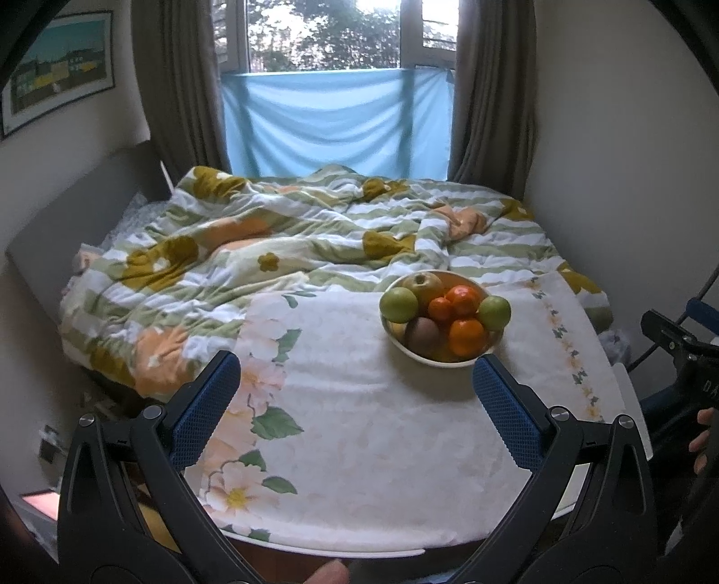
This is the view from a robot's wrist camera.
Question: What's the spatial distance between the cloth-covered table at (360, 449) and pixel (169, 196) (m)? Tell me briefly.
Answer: approx 1.696 m

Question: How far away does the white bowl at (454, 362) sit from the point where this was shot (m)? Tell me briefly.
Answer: Estimated at 0.372 m.

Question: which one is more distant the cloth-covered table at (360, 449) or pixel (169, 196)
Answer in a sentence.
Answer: Pixel (169, 196), it's more distant.

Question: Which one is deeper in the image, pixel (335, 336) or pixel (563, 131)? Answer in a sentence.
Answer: Pixel (563, 131) is farther.

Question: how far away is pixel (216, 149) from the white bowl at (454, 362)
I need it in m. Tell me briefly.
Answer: Looks like 1.524 m.

